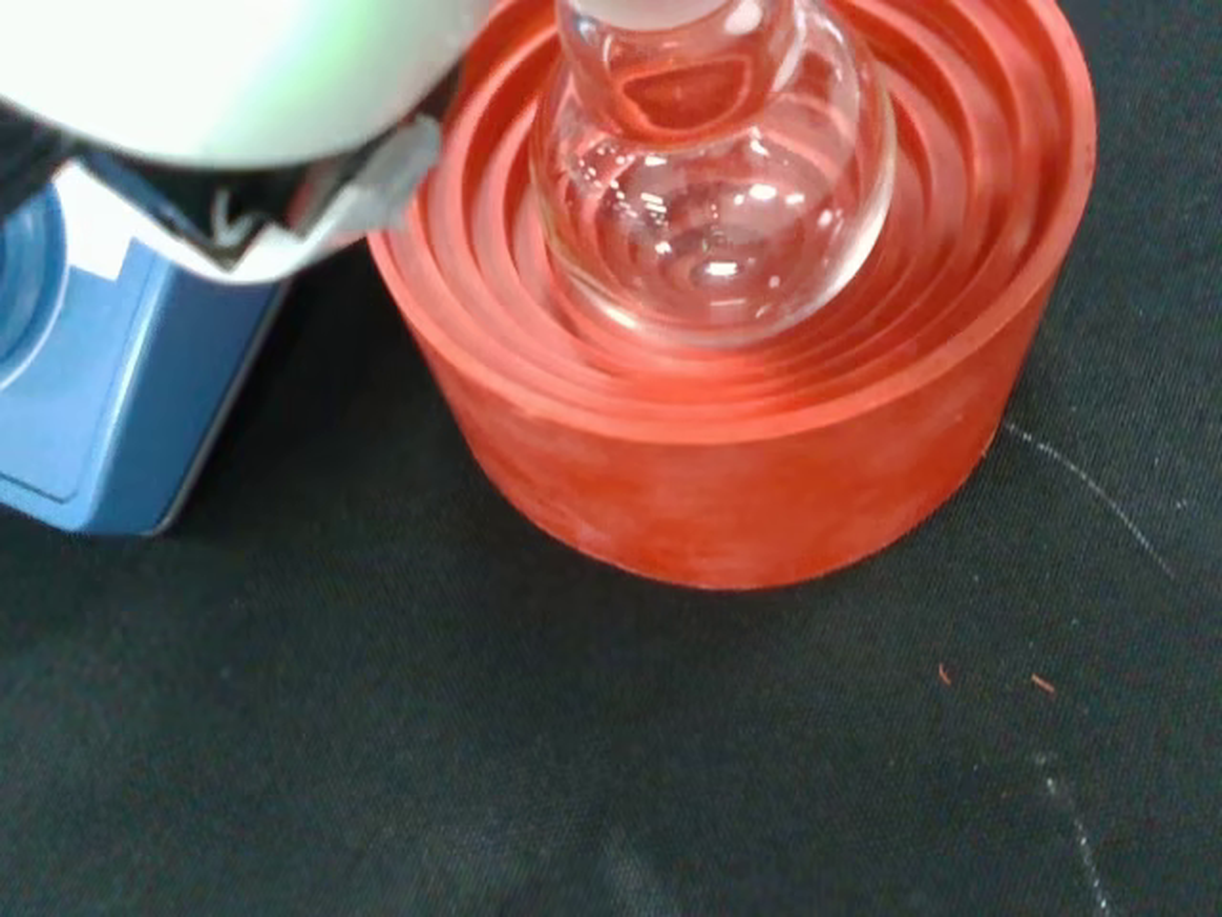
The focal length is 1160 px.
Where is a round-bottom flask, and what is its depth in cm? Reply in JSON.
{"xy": [711, 180], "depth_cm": 14.9}
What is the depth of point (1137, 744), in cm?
15.7
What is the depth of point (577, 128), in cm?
15.0
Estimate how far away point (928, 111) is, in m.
0.16
